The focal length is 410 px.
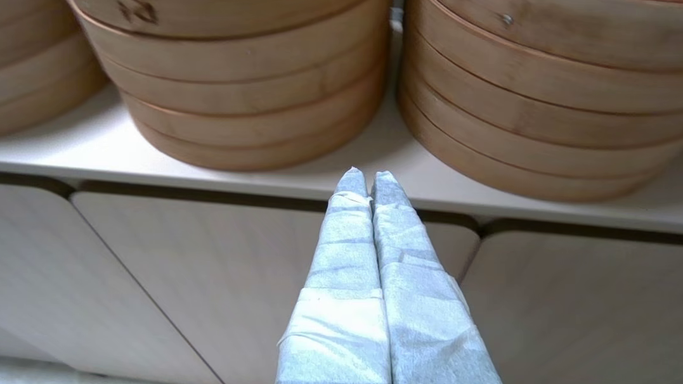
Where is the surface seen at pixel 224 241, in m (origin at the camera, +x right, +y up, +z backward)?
(-0.130, -0.055, -0.458)

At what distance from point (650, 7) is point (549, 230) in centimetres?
20.3

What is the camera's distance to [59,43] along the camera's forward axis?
39.3 cm

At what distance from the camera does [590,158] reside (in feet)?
1.03

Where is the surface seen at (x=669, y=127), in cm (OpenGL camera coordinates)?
(23.0, 4.5, -29.4)

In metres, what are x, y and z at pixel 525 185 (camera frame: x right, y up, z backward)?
(0.153, 0.005, -0.348)

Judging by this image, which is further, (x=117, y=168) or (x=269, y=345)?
(x=269, y=345)

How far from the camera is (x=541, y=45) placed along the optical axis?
0.26 m

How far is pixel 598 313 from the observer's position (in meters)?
0.49

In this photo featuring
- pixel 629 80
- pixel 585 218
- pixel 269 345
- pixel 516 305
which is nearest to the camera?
pixel 629 80

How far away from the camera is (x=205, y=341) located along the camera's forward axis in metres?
0.79

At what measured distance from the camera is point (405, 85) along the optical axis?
390mm

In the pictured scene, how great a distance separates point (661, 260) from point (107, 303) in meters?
0.76

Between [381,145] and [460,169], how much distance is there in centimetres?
7.6

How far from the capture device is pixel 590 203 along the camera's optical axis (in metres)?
0.36

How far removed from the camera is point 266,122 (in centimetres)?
33.5

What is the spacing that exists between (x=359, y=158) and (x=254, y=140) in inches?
3.93

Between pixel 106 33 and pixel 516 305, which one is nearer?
pixel 106 33

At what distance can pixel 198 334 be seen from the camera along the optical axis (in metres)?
0.76

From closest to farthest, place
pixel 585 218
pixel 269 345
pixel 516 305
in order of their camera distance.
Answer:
pixel 585 218 → pixel 516 305 → pixel 269 345

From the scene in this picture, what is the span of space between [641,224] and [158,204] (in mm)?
442

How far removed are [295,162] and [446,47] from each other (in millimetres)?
159

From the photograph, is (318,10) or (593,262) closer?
(318,10)
